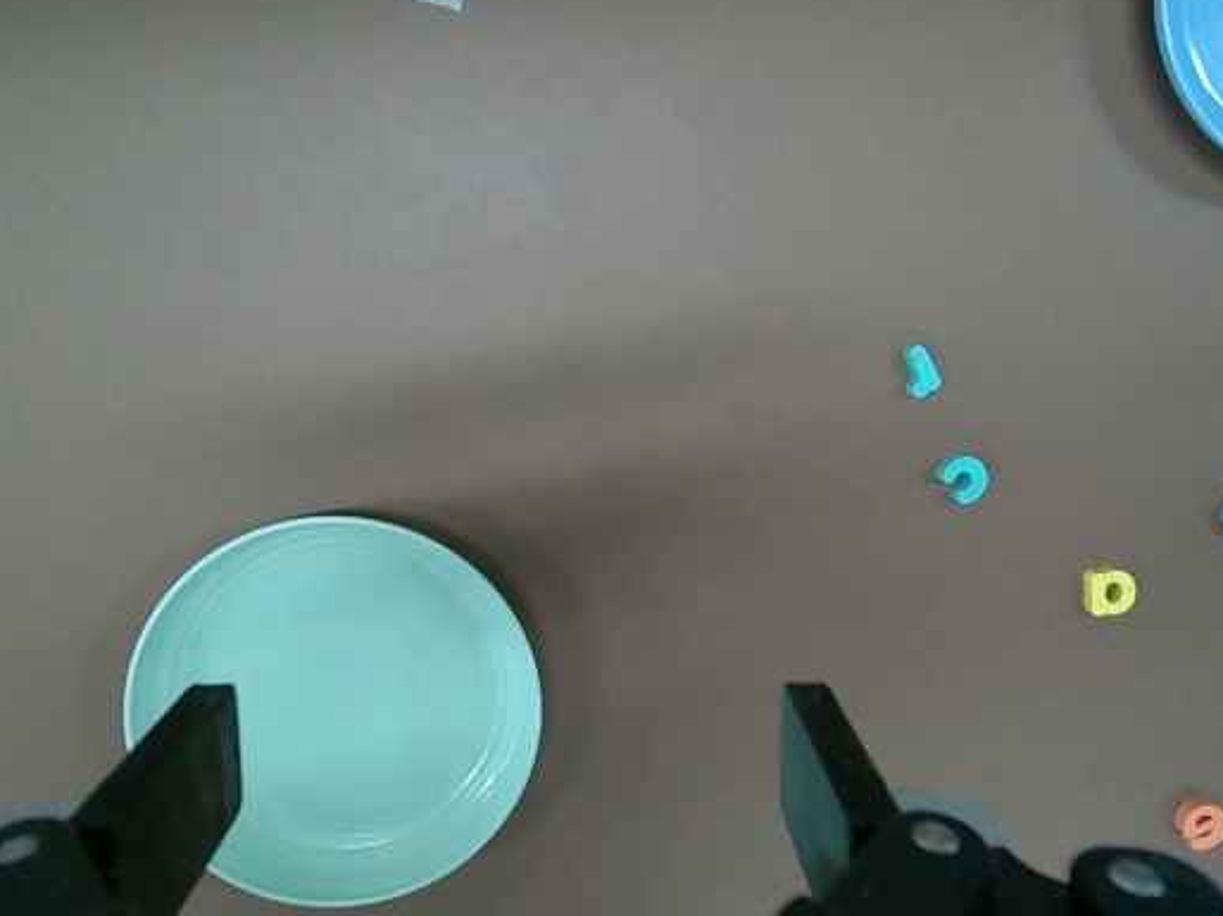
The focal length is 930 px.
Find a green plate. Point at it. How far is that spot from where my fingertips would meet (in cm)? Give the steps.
Where the fingertips would meet: pixel (513, 703), depth ≈ 16.4 cm
Green plate: pixel (377, 660), depth ≈ 46.3 cm
Forward = object depth − fingertip depth = 46.3 − 16.4 = 29.9 cm
Right of the fingertips ≈ -8.8 cm
Down from the fingertips ≈ 9.1 cm
Straight-line distance = √(forward² + right² + down²) = √(29.9² + (-8.8)² + 9.1²) = 32.5 cm
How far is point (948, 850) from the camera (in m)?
0.101
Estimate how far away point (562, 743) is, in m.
0.478
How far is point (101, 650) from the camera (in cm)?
45.8
